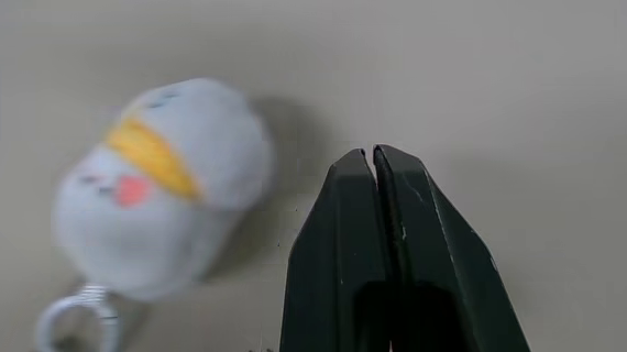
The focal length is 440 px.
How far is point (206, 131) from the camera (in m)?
0.132
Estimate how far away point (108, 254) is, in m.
0.124
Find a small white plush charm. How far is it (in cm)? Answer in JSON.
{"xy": [162, 184], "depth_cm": 12.4}
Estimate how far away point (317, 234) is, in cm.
7.1
